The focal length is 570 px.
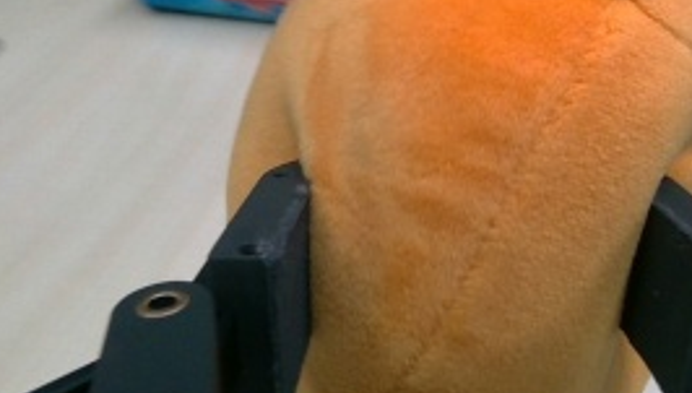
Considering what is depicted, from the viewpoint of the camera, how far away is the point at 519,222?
7.3 cm

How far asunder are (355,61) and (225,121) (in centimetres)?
22.3

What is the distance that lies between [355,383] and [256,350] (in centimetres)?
1.7

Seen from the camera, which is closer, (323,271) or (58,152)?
(323,271)

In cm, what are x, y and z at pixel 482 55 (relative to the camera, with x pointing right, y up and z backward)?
(1.8, 1.9, -7.2)

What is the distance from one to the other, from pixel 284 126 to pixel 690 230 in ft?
0.213

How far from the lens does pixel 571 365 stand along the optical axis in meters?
0.076

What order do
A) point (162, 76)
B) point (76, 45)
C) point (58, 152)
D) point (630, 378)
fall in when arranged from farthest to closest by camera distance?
point (76, 45) → point (162, 76) → point (58, 152) → point (630, 378)

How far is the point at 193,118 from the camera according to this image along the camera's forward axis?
0.301m

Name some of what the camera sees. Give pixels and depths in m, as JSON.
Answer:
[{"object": "plush", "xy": [485, 110], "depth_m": 0.072}]

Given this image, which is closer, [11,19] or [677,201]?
[677,201]

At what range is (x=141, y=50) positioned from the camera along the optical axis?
1.169 feet

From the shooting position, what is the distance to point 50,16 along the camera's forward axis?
1.326 ft

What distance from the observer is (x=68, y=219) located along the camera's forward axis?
0.263 m

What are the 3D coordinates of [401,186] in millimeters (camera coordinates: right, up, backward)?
(8, 1, -77)

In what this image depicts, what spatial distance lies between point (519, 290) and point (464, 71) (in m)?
0.030

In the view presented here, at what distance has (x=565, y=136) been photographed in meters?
0.070

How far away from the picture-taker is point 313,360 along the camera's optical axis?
87mm
